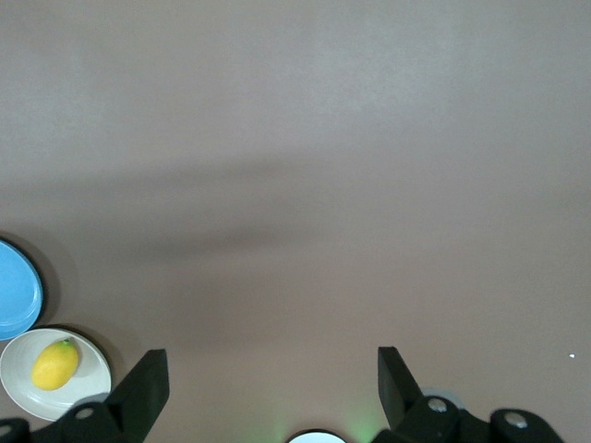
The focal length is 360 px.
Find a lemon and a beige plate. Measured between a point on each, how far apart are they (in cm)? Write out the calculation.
Lemon: at (55, 365), depth ≈ 60.5 cm
Beige plate: at (18, 392), depth ≈ 65.6 cm
Offset in the image plane ≈ 12.4 cm
Depth offset = 65.6 − 60.5 = 5.1 cm
Straight-line distance = √(offset in the image plane² + depth offset²) = √(12.4² + 5.1²) = 13.4 cm
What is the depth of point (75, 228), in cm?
58.9
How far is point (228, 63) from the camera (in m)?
0.510
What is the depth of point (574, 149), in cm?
53.4
